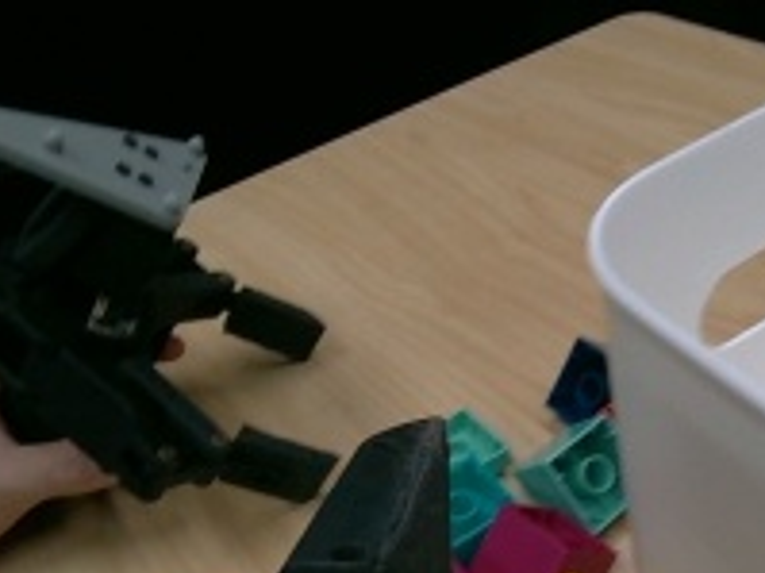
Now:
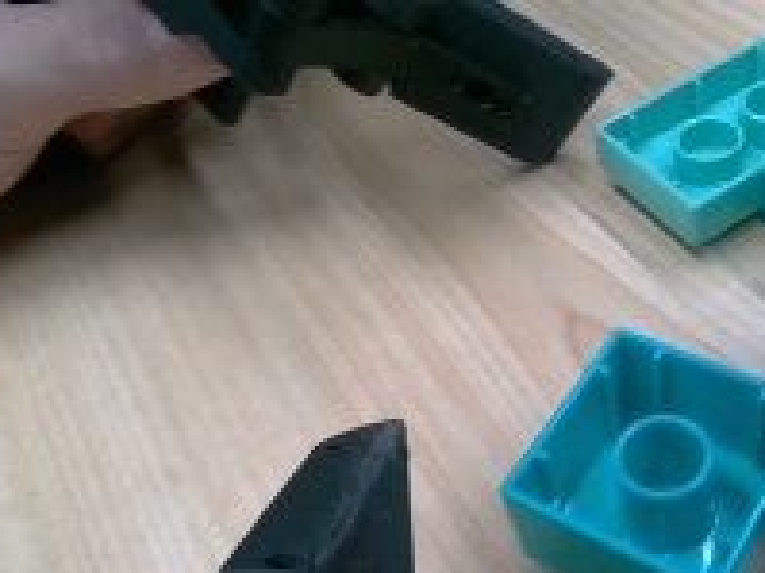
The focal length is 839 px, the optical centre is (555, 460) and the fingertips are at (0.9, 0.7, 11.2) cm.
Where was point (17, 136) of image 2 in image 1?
[15, 511]
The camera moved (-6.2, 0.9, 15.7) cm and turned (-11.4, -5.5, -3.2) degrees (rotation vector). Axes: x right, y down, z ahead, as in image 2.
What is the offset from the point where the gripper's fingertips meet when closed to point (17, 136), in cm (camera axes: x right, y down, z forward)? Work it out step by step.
In image 1: (15, 511)
Lens distortion: small
With the camera's turn undone = (15, 511) rotated by (11.4, 5.5, 3.2) degrees = (120, 318)
Shift in y = 318 - 136 = 182 px
Pixels from centre = 318 - 460 = -142 px
Depth = (focal length * move down - pixels from centre * move ahead) / shift = (839 * 0.9 - (-142) * 15.7) / 182 = (755.1 - (-2229.4)) / 182 = 2984.5 / 182 = 16.4 cm
Right of the camera: about -10.7 cm
Down from the camera: about -6.4 cm
Offset = (right, down, depth) - fingertips = (-10.7, -6.4, 16.4) - (0.9, 0.7, 11.2) = (-11.6, -7.1, 5.2) cm
Between the fingers? no
